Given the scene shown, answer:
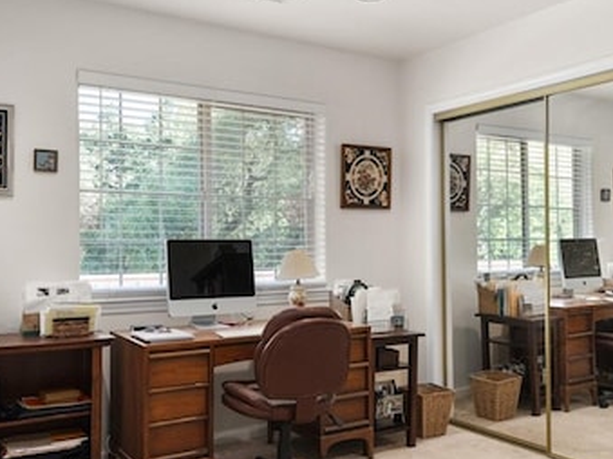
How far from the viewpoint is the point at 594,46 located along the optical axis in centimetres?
347

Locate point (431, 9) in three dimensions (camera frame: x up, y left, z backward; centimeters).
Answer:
(131, -75, -385)

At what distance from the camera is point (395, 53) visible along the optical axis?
476 cm

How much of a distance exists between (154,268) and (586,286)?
8.49 feet

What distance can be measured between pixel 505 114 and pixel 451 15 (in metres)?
0.73

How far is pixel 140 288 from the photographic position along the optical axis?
3.91 m

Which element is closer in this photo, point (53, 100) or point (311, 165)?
point (53, 100)

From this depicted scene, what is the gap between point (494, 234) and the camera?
422 centimetres

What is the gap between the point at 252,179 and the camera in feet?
14.2

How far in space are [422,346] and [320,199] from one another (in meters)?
1.32

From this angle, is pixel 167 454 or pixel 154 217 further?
pixel 154 217

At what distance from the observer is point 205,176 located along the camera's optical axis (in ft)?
13.6

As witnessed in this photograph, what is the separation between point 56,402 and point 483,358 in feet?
8.90

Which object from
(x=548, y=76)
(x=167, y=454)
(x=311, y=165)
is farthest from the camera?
(x=311, y=165)

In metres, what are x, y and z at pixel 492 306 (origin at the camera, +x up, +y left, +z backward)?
(-0.53, -1.28, -4.29)

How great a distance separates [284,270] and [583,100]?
2029 millimetres

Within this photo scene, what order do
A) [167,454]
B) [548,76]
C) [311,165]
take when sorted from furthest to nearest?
1. [311,165]
2. [548,76]
3. [167,454]

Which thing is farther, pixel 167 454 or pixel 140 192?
pixel 140 192

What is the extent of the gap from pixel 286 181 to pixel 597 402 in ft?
7.95

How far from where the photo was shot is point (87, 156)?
3.83m

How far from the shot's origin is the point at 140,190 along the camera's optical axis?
156 inches

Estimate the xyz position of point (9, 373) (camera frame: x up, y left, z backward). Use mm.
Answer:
(-764, 1557, -3484)

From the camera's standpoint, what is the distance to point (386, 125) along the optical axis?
489 centimetres
